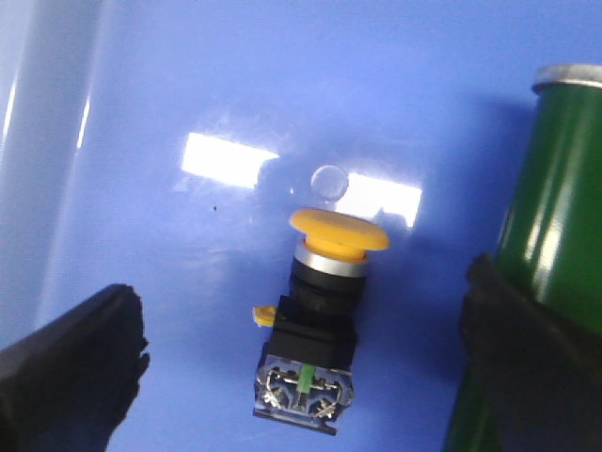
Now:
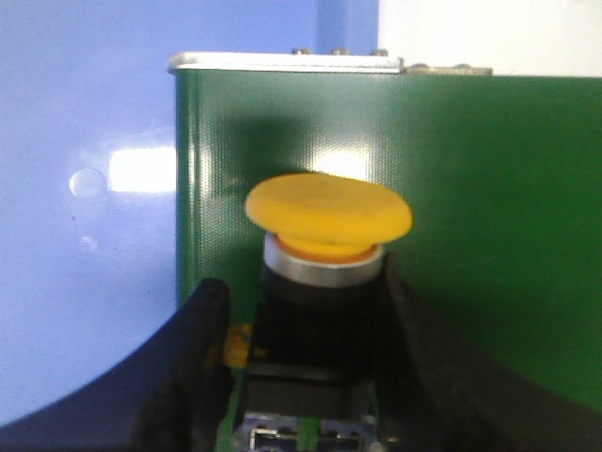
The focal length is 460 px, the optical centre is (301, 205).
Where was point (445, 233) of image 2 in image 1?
out of view
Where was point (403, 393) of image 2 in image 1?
on the gripper
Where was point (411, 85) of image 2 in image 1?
out of view
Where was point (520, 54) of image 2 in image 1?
out of view
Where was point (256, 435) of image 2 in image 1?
moved
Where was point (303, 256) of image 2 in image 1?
moved
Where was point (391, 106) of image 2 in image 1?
out of view
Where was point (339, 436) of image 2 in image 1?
moved
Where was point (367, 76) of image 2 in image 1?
out of view
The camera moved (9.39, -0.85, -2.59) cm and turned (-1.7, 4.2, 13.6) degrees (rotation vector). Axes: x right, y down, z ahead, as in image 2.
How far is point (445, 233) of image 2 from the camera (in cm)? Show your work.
Same point in image 1: out of view, so can't triangulate
Depth ≈ 16.7 cm
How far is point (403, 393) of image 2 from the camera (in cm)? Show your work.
Same point in image 1: it moves with the camera, so can't triangulate
Depth ≈ 9.4 cm
